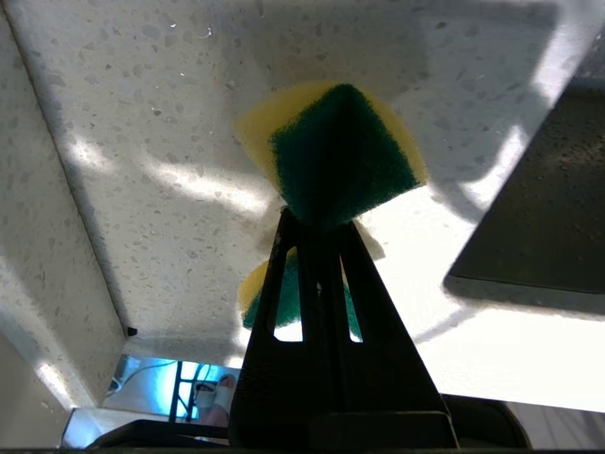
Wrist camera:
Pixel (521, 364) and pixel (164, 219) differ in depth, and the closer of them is pixel (164, 219).
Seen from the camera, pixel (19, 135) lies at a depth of one hundred eighteen millimetres.
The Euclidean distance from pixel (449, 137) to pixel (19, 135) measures one hundred thirty-one millimetres.
